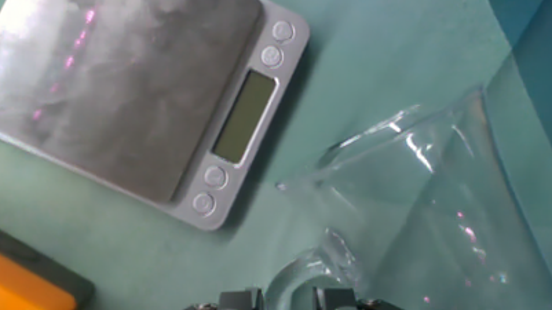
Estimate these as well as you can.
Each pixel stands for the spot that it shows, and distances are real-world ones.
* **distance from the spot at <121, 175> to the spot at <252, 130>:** 6.0 cm.
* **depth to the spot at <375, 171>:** 28.9 cm.
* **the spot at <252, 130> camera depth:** 27.8 cm.
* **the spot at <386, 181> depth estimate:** 28.8 cm.
